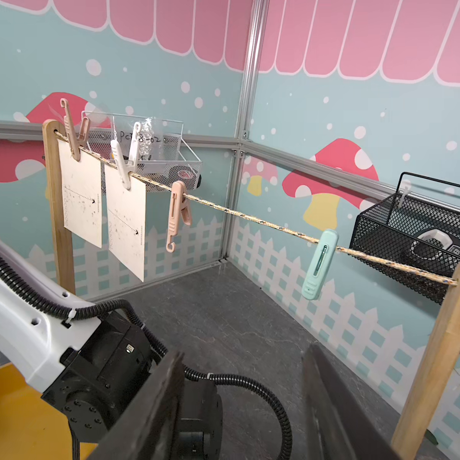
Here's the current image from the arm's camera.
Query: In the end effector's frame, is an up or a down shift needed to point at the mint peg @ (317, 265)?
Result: Down.
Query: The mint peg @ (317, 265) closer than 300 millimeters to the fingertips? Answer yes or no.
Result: Yes.
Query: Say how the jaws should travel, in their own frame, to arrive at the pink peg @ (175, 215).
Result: 75 millimeters to the left, 36 millimeters down and 204 millimeters forward.
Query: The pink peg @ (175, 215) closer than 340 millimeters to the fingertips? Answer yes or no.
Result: Yes.
